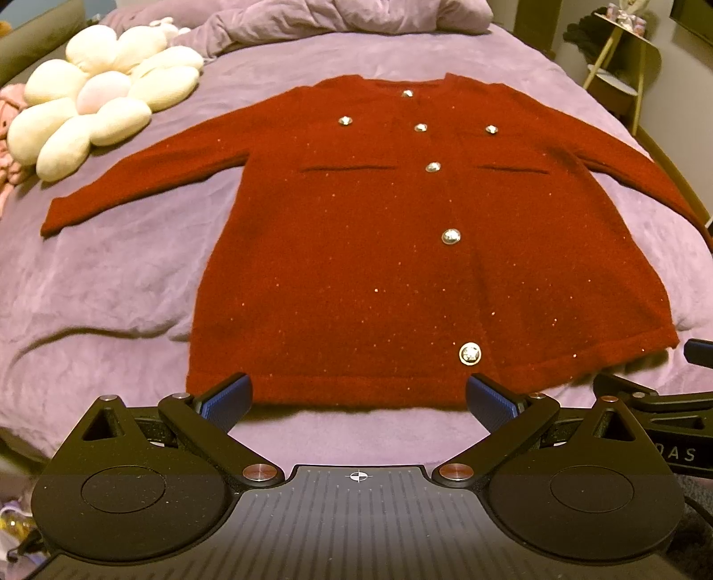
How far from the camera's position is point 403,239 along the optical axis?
1.007 ft

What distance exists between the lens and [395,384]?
9.89 inches

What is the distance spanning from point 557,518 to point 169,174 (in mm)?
526

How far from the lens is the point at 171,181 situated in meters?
0.397

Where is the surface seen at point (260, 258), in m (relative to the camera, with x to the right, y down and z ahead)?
(-0.091, -0.034, 0.301)

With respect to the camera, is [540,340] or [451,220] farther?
[451,220]

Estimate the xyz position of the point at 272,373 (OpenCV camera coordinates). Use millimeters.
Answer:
(-66, 60, 247)

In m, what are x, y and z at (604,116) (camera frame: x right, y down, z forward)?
(0.556, -0.401, 0.510)

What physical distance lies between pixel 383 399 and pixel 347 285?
9.9cm

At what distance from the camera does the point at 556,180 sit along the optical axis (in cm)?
35.7

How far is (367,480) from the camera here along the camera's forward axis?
0.060 m

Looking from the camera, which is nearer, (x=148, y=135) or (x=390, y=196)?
(x=390, y=196)

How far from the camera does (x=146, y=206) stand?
383 millimetres

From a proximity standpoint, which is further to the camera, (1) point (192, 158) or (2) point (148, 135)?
(2) point (148, 135)

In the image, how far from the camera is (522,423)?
0.079m

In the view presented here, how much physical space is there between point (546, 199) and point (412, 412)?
0.941 ft

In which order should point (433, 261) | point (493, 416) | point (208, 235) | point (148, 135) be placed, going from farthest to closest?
point (148, 135) → point (208, 235) → point (433, 261) → point (493, 416)

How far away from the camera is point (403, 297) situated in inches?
10.96

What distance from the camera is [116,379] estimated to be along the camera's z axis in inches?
10.45

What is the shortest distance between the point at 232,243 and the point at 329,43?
77.3cm

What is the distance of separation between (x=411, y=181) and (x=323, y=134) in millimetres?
151

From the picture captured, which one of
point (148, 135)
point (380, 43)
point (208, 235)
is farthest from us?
point (380, 43)

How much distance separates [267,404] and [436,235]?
214mm
